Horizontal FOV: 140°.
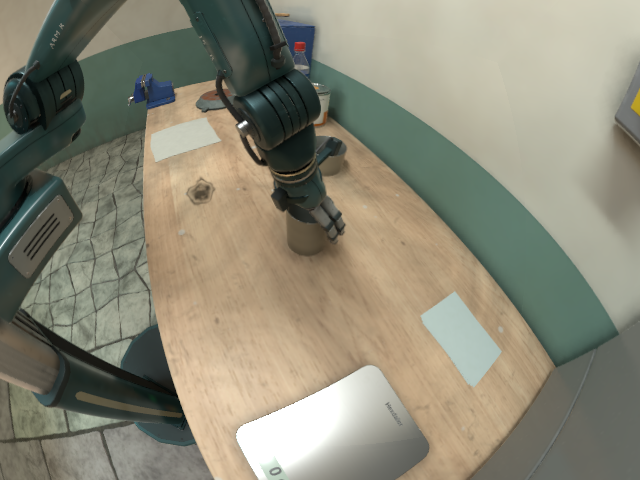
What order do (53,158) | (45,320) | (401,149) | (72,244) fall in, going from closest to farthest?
(401,149)
(45,320)
(72,244)
(53,158)

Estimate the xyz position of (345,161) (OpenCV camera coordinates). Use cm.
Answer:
(6.7, -20.6, 66.8)

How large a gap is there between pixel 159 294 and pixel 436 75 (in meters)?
0.677

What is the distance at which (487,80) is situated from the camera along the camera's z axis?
0.346 meters

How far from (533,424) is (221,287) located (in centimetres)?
55.7

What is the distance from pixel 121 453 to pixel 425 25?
74.36 inches

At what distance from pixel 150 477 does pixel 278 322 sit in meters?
1.212

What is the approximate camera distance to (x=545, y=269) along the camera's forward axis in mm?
360

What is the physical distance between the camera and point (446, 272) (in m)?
0.477

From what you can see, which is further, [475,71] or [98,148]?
[98,148]

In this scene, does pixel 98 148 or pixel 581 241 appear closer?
pixel 581 241

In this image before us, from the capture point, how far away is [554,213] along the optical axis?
1.057 ft

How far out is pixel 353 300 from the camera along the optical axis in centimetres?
42.0

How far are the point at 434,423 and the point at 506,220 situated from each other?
384mm

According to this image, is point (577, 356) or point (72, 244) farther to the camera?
point (72, 244)

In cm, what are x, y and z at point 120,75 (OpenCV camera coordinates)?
(-205.0, -169.0, 176.5)

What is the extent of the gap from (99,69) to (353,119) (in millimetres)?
2810

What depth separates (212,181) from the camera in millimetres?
565

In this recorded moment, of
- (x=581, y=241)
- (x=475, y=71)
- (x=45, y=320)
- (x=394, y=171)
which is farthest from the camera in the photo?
(x=45, y=320)

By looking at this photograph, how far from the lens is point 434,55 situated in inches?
16.40

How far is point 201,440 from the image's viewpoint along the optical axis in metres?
0.254

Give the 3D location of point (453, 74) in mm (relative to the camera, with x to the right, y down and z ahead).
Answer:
(265, -329, 402)

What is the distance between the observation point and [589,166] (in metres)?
0.239
